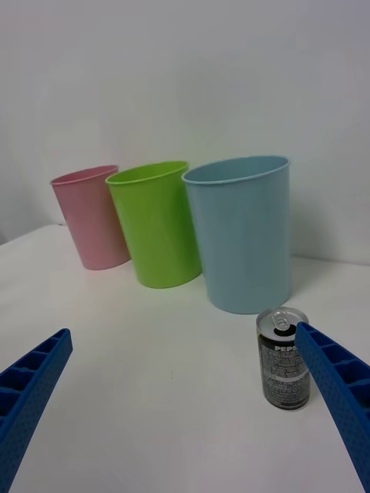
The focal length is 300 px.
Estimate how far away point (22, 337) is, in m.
0.54
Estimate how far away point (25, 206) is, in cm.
124.7
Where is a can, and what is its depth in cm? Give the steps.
Pixel: (283, 370)
Endpoints: (281, 306), (285, 409)
Span in pixels = sqrt((285 - 281)^2 + (409 - 306)^2) = 103 px
Physical span ≈ 11.1 cm
Depth = focal length * physical span / span in pixels = 300 * 11.1 / 103 = 32.3 cm
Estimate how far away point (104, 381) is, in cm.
41.3
